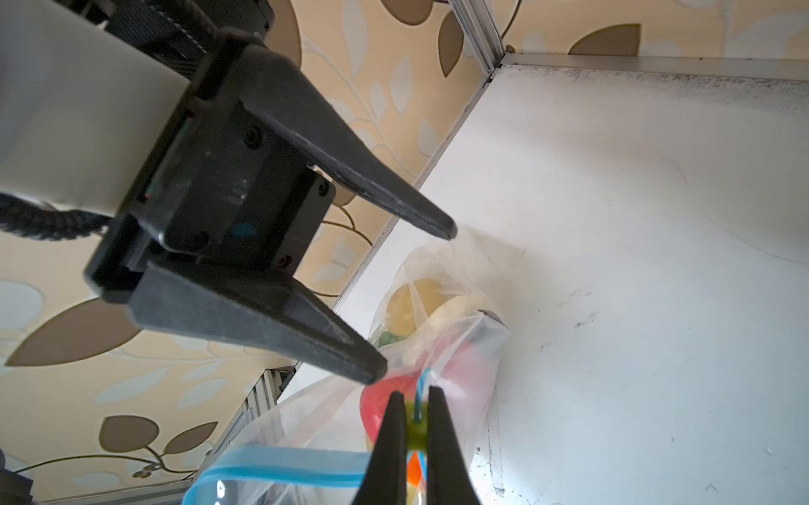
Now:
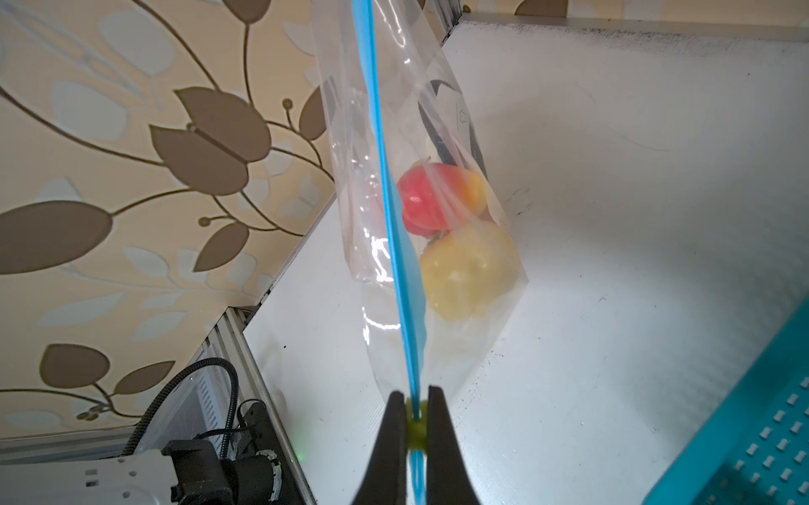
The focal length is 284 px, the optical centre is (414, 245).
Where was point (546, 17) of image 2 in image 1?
[610, 56]
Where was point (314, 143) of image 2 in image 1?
[346, 208]
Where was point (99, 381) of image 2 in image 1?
[150, 444]
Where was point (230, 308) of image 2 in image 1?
[268, 370]
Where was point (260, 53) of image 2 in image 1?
hidden
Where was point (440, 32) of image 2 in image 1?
[480, 75]
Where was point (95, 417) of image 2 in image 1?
[149, 474]
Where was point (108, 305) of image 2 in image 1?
[155, 379]
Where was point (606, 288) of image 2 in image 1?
[717, 470]
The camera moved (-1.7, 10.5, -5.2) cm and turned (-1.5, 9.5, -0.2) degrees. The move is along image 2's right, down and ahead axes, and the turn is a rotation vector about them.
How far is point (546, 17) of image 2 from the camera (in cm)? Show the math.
Match in image 1: (610, 56)
Lens distortion: small, but non-square pixels can throw off triangulation
Depth ≈ 46.7 cm
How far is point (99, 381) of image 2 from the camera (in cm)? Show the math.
Match in image 1: (150, 444)
Lens distortion: small, but non-square pixels can throw off triangulation
Depth ≈ 49.1 cm
